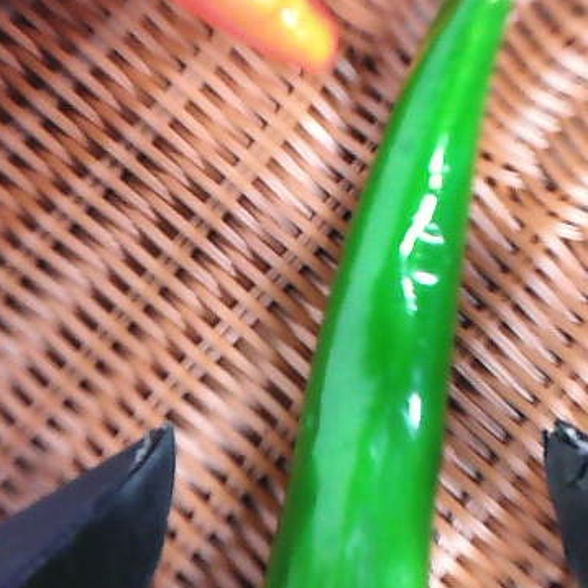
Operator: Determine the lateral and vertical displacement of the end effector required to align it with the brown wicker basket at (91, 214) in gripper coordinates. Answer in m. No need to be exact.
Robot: Left by 0.06 metres, up by 0.03 metres
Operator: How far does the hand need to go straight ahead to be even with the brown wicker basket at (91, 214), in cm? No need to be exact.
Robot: 6 centimetres
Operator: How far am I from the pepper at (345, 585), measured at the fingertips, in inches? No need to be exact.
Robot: 1 inch
